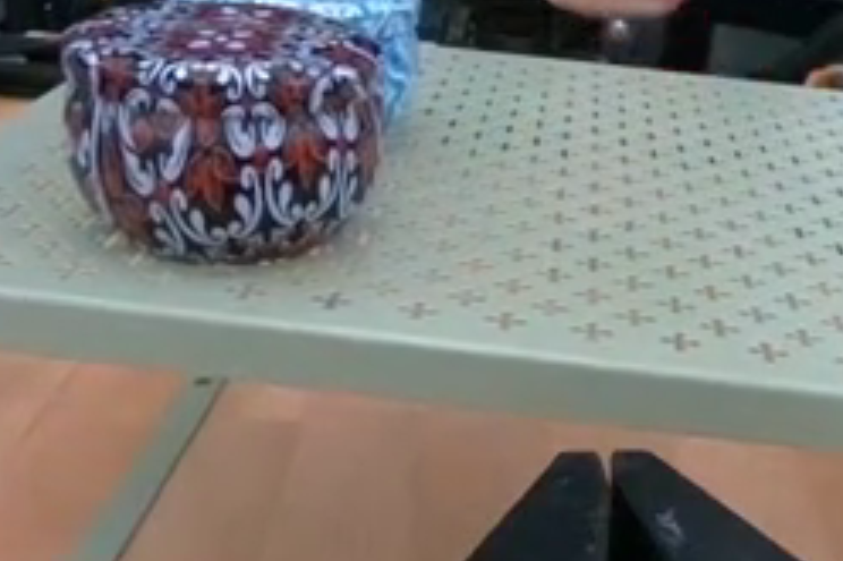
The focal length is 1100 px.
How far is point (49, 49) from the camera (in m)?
0.74
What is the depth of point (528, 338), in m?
0.19
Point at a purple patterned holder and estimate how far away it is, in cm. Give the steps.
Location: (226, 90)
Edges: (69, 132), (379, 132)
Apparent span = 379 - 69 = 310 px
Real span ~ 5.4 cm
Depth = focal length * real span / apparent span = 1100 * 5.4 / 310 = 19.2 cm
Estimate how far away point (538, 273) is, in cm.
21.4
